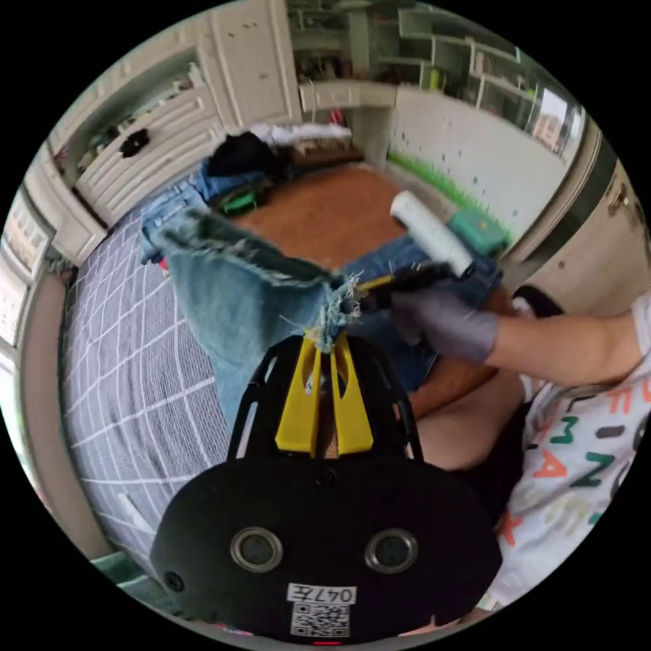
(1) From the camera, how far is the spot at pixel 186,445?
A. 0.47 meters
B. 0.68 meters
Solution: A
(2) From the camera, how far is the spot at pixel 309,167?
A. 0.65 meters
B. 0.91 meters
Solution: B
(3) Is it the spot at pixel 345,178 or the spot at pixel 169,403 that's closer to the camera?
A. the spot at pixel 345,178
B. the spot at pixel 169,403
Solution: B
